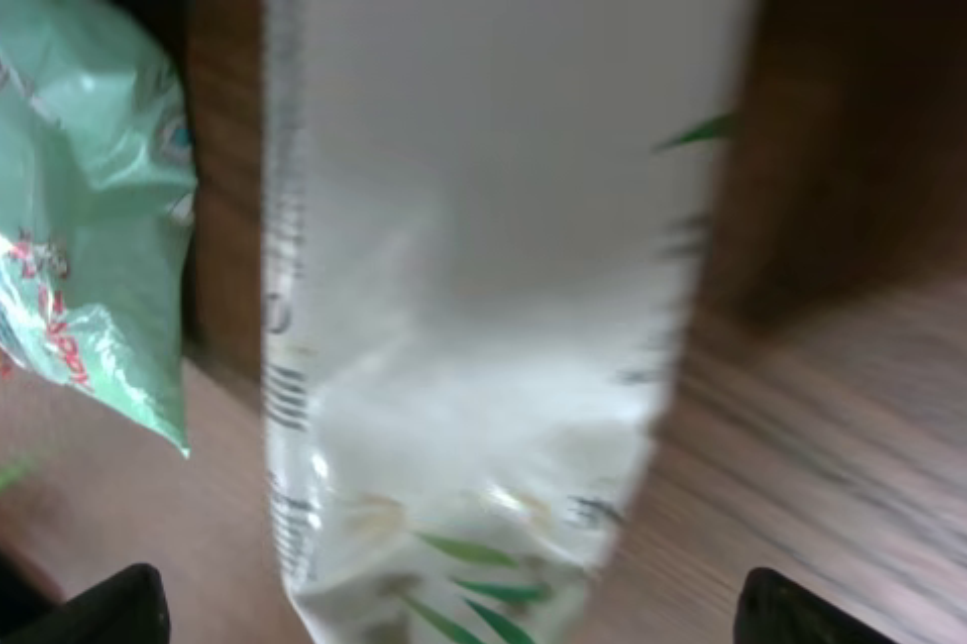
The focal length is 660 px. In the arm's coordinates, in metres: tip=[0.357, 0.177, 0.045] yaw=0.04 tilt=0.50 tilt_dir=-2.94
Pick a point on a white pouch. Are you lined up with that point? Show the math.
White pouch: at (475, 303)
Spot straight below the gripper: (567, 426)
Error right in the picture ~ -0.020 m
Error up in the picture ~ 0.025 m
Picture right, in the arm's axes = (cos(yaw), sin(yaw)) = (cos(0.04), sin(0.04)) = (0.999, 0.040)
Picture up, in the arm's axes = (-sin(yaw), cos(yaw)) = (-0.040, 0.999)
Move = error right * picture right + error up * picture up = -0.020 * (0.999, 0.040) + 0.025 * (-0.040, 0.999) = (-0.021, 0.024) m
Target = tip + move = (0.357, 0.177) + (-0.021, 0.024) = (0.336, 0.201) m
Length of the move = sqrt((-0.021)**2 + 0.024**2) = 0.032 m
Lined up (within 0.02 m)? 0.032 >= 0.02, so no
